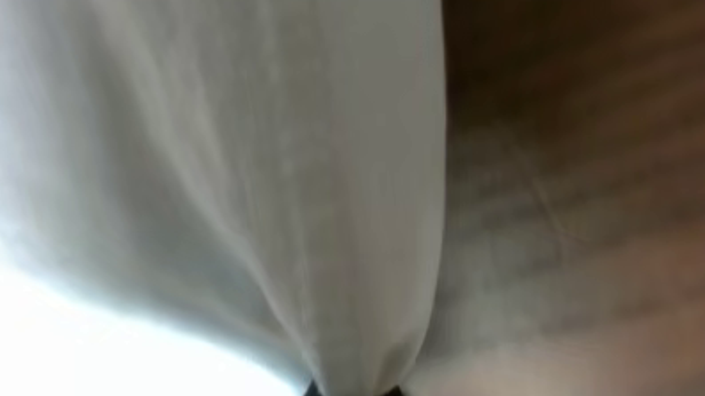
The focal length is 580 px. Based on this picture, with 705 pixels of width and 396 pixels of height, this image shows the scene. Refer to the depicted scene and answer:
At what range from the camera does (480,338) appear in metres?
0.095

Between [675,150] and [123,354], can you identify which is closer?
[675,150]

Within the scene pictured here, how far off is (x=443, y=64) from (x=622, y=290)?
1.85 inches

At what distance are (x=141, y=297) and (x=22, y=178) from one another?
2.6 cm

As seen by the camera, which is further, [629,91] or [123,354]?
[123,354]

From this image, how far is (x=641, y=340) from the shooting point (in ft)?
0.311

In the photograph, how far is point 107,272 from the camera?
0.306 feet

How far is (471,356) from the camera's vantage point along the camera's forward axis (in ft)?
0.317

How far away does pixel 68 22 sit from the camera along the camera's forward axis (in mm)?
78

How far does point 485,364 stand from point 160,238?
0.189 feet

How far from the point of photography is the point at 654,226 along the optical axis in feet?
0.279

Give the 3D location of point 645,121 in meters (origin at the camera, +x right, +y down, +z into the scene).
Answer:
(0.040, -0.010, 0.078)

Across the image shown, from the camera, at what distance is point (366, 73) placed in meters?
0.077

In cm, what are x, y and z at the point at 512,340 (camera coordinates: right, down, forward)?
(2.6, 2.4, 9.5)

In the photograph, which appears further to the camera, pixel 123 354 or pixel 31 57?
pixel 123 354

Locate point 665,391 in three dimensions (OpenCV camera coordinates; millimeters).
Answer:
(55, 34, 100)

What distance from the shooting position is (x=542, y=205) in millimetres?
84

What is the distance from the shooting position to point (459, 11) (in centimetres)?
7.2

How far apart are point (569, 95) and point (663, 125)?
1.4cm

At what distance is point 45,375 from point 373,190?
71mm

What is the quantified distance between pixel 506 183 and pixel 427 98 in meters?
0.017
